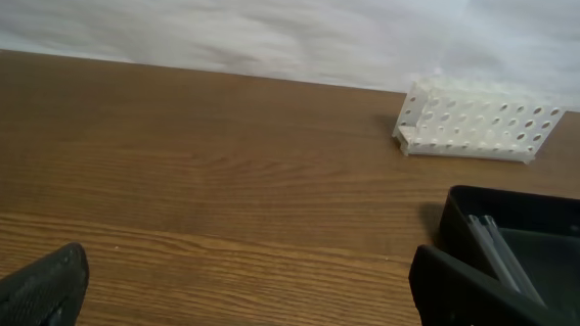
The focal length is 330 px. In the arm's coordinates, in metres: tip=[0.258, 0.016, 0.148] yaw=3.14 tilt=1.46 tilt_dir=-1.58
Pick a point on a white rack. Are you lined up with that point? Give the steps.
White rack: at (469, 120)
Going straight down, the gripper lands: below the image
Offset right in the image ≈ 0.287 m
Offset up in the image ≈ 0.321 m
Image right, in the arm's axes = (cos(yaw), sin(yaw)) = (cos(3.14), sin(3.14)) = (-1.000, 0.002)
Image up, in the arm's axes = (-sin(yaw), cos(yaw)) = (-0.002, -1.000)
Move = offset right × image right + offset up × image up = 0.287 × (-1.000, 0.002) + 0.321 × (-0.002, -1.000) = (-0.288, -0.320) m
New position = tip + move = (0.258, 0.016) + (-0.288, -0.320) = (-0.030, -0.304) m
Length of the move = √((-0.288)² + (-0.320)²) = 0.431 m
Lined up (within 0.02 m)? 0.431 ≥ 0.02, so no
